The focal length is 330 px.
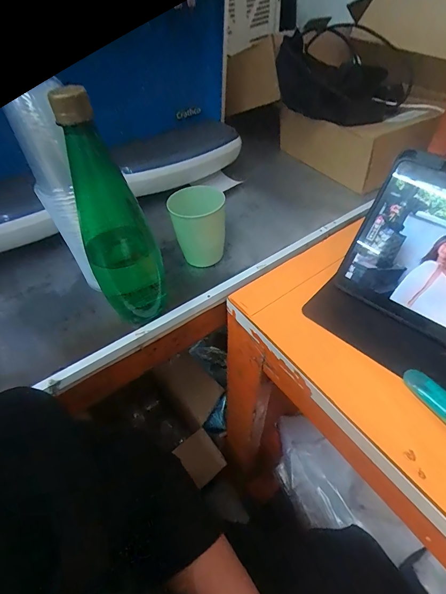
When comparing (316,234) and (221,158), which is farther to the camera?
(221,158)

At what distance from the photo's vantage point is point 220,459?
748 mm

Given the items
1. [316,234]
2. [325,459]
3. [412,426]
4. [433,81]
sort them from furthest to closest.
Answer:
1. [325,459]
2. [433,81]
3. [316,234]
4. [412,426]

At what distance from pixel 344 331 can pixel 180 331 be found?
213 mm

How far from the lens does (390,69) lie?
610mm

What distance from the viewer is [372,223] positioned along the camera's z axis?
402mm

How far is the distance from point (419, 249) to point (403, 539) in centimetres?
73.8

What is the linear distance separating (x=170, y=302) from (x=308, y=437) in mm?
675

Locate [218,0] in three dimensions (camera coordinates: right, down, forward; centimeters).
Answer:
(-0.7, -47.7, 52.9)

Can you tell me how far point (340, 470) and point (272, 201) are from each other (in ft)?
2.28

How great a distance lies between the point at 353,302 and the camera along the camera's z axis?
42.1cm

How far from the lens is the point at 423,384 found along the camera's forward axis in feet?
1.12

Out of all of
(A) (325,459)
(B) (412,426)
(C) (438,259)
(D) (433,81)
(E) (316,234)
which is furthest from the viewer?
(A) (325,459)

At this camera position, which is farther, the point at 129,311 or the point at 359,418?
the point at 129,311

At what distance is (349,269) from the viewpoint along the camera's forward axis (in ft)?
1.40

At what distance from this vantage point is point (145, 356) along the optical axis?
0.44 metres

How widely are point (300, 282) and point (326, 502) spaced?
646mm

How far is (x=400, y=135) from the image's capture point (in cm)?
53.8

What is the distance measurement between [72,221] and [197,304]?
0.18m

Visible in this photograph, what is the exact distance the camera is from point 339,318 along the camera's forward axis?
419mm

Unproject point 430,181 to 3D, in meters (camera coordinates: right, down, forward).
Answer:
(0.227, -0.127, 0.361)

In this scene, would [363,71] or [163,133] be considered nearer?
[363,71]

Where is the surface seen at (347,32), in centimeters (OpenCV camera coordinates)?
(24.3, -51.7, 64.2)
